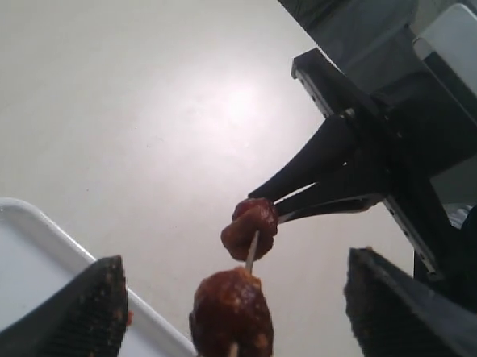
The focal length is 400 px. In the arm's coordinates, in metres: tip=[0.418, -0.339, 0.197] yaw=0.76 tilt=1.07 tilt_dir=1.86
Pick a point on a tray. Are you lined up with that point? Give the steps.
Tray: at (18, 242)
Going straight down, the gripper lands at: (22, 355)
Error right in the image ≈ -0.020 m
Error up in the image ≈ 0.074 m
Image right, in the arm's axes = (cos(yaw), sin(yaw)) = (cos(0.76), sin(0.76)) = (0.725, 0.689)
Image up, in the arm's axes = (-sin(yaw), cos(yaw)) = (-0.689, 0.725)
Move = error right · image right + error up · image up = -0.020 · (0.725, 0.689) + 0.074 · (-0.689, 0.725) = (-0.065, 0.040) m
New position = tip + move = (0.418, -0.339) + (-0.065, 0.040) = (0.353, -0.299) m
Length of the move = √((-0.065)² + 0.040²) = 0.076 m
Lined up (within 0.02 m)? 0.076 ≥ 0.02, so no
